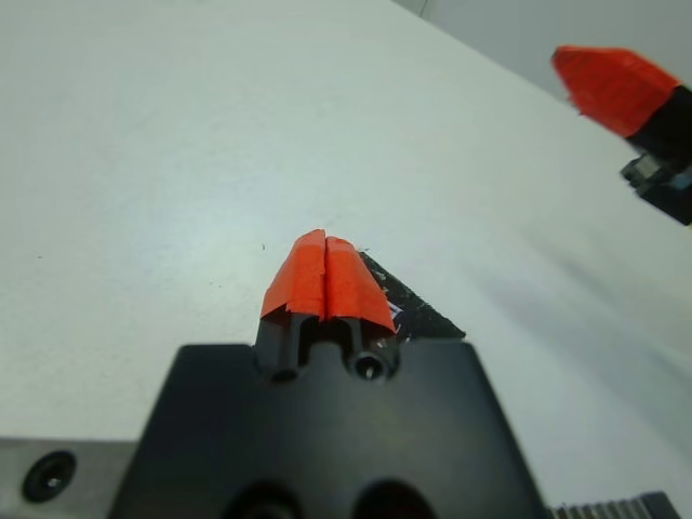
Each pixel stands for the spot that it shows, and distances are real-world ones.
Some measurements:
A straight line from the spot at (240, 182) to the spot at (135, 294) would be eight centimetres long.
The distance between the lens and the spot at (67, 344) is eleven centimetres.
The spot at (493, 348) lies at roughly sixteen centimetres from the camera.
The straight-line distance between the spot at (76, 16) and the spot at (67, 344) is twenty-seven centimetres.
The spot at (98, 244) and the spot at (493, 348) are nineteen centimetres apart.
